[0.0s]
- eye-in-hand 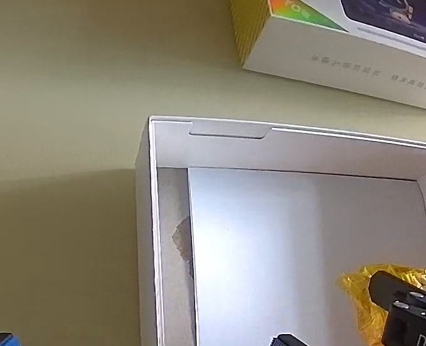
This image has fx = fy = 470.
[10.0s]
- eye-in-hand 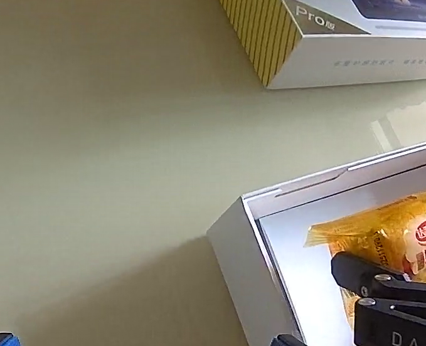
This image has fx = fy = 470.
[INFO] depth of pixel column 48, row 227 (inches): 10.9
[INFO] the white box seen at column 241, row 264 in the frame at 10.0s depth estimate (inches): 10.5
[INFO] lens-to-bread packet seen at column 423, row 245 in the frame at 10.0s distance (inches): 8.5
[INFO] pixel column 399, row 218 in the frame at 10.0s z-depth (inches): 8.7
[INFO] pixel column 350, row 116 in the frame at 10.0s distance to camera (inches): 15.2
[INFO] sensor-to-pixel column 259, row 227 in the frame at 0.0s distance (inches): 12.8
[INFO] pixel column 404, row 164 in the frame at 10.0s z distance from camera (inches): 13.4
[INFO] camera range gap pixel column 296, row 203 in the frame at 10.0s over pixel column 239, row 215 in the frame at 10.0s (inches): 2.2
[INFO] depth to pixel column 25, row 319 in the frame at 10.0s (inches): 9.8
